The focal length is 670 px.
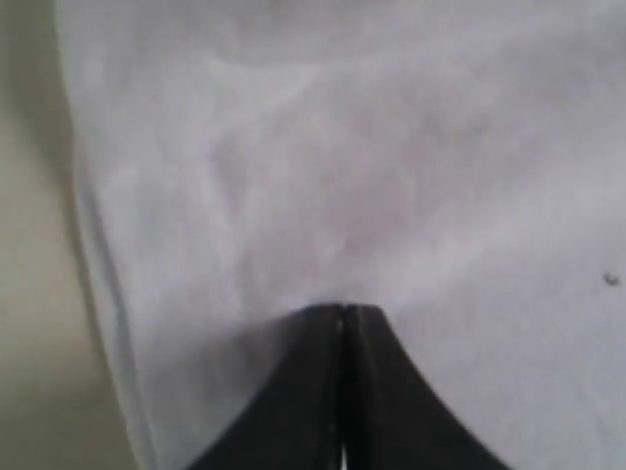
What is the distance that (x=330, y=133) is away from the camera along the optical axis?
120mm

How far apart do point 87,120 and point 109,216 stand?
0.017m

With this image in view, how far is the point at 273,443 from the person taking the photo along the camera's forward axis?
0.077 meters

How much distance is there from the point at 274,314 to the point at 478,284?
0.128 feet

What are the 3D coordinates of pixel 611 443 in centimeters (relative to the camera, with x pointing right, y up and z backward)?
(5.8, -4.0, -13.2)

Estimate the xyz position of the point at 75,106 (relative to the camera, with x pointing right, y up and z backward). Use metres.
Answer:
(-0.039, 0.021, -0.112)

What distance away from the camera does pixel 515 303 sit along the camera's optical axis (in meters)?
0.128

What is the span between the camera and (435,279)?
0.409 feet

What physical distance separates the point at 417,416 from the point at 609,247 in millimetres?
68

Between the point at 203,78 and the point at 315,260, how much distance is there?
0.037 meters

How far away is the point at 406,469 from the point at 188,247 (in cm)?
5.9

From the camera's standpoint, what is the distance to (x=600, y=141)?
0.125 metres

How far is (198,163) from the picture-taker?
0.116 meters

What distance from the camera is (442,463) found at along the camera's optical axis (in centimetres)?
7.2

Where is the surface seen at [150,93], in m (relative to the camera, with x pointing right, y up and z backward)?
(-0.027, 0.024, -0.112)

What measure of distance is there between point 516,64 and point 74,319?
94mm

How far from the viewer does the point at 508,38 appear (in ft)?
0.408

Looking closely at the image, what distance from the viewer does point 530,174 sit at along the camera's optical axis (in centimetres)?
12.4
